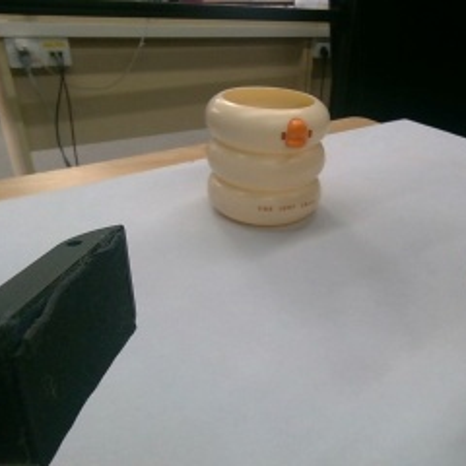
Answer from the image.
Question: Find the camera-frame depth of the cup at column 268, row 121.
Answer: 31.7 cm

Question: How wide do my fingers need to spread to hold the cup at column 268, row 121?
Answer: 9.6 cm

